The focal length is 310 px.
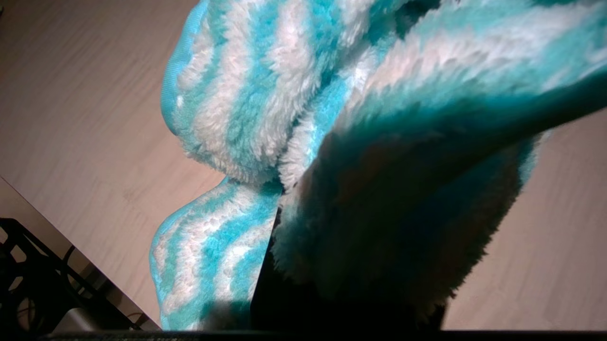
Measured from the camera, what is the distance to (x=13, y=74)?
0.407 meters

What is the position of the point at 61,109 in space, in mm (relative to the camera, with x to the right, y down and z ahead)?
(-300, -78, 375)

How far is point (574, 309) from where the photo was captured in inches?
9.24

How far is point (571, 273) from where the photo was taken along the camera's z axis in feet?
0.787

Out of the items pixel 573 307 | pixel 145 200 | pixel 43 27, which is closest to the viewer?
pixel 573 307

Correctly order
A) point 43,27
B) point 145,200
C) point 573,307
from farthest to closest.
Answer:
point 43,27 → point 145,200 → point 573,307

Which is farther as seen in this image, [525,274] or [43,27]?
[43,27]

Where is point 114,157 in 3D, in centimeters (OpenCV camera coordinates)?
(-21.3, -1.7, 34.3)

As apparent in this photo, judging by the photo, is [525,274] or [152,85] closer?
[525,274]

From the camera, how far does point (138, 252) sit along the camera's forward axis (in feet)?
1.000

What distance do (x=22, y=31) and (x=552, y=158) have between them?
653 mm

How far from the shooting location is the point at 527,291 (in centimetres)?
24.3

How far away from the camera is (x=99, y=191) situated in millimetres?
336

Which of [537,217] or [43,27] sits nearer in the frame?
[537,217]

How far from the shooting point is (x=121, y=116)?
1.162 feet

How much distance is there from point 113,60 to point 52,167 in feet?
0.485

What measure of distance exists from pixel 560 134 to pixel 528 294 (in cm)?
14.0

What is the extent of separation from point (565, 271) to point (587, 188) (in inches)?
2.82

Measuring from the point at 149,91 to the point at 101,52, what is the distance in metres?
0.098

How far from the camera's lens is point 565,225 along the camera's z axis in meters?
0.248

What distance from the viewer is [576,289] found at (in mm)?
237

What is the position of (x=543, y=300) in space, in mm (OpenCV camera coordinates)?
(190, 102, 239)
